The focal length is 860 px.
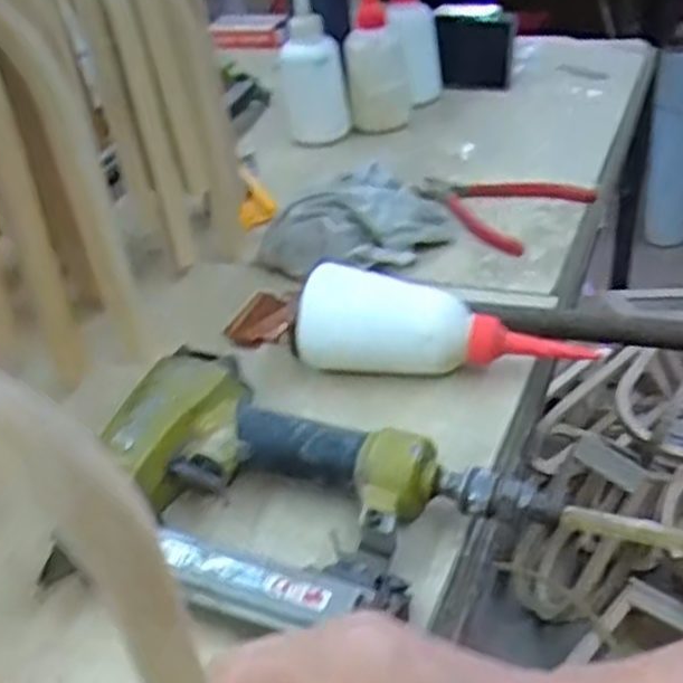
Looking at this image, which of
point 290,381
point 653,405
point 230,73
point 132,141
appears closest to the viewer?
point 290,381

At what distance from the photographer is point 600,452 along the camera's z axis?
112.5cm

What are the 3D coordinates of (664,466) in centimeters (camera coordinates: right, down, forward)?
(42.4, 16.4, 110.7)

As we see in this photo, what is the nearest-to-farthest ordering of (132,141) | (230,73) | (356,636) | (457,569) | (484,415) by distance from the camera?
(356,636) → (457,569) → (484,415) → (132,141) → (230,73)

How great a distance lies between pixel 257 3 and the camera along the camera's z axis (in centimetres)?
125.2

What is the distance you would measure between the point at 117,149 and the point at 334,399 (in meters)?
0.242

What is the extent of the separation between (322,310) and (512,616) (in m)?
0.811

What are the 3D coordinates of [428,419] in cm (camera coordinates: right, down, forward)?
(5.2, 4.7, 51.5)

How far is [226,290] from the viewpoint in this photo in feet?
2.215

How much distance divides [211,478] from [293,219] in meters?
0.258

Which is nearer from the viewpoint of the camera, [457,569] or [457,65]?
[457,569]

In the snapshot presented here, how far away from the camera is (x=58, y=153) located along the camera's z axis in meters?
0.514

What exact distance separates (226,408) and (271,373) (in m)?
0.100

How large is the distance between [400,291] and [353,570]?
0.198 meters

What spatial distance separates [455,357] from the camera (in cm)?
51.2

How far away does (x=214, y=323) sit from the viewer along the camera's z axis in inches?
24.65

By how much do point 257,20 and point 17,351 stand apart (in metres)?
0.869

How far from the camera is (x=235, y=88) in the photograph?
3.314 feet

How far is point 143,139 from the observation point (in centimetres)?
62.8

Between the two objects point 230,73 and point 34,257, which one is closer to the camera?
point 34,257

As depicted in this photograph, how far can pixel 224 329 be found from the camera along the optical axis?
61.7 centimetres

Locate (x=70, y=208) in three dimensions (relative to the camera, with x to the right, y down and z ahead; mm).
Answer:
(-164, -80, 535)

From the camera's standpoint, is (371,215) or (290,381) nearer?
(290,381)
